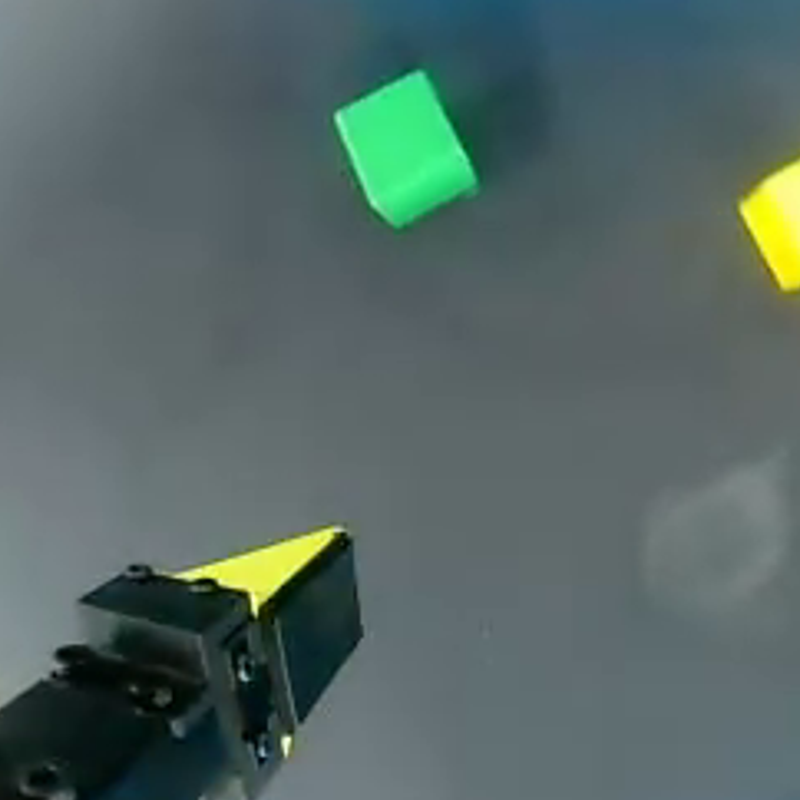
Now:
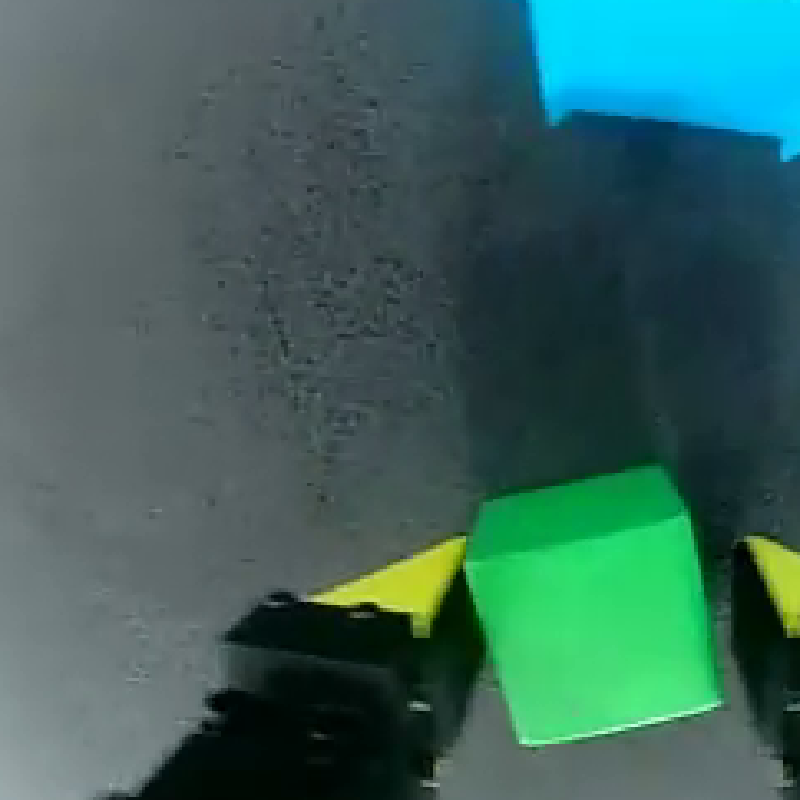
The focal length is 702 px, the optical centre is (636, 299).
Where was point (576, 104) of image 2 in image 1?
out of view
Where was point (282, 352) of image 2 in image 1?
[264, 119]
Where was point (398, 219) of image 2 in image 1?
[310, 48]
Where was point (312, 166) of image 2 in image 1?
[270, 42]
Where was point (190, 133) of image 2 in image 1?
[210, 50]
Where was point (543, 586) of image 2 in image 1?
[375, 124]
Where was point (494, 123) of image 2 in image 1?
[345, 1]
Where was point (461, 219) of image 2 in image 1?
[337, 39]
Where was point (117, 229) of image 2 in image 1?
[176, 102]
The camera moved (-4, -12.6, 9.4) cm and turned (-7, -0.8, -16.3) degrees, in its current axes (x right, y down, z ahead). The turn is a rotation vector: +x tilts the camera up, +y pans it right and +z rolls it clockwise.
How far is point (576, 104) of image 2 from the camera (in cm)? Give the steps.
In image 1: out of view, so can't triangulate
Estimated depth ≈ 9.9 cm
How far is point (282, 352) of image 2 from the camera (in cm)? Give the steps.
In image 1: (264, 119)
Lens distortion: too large to triangulate
Estimated depth ≈ 10.3 cm
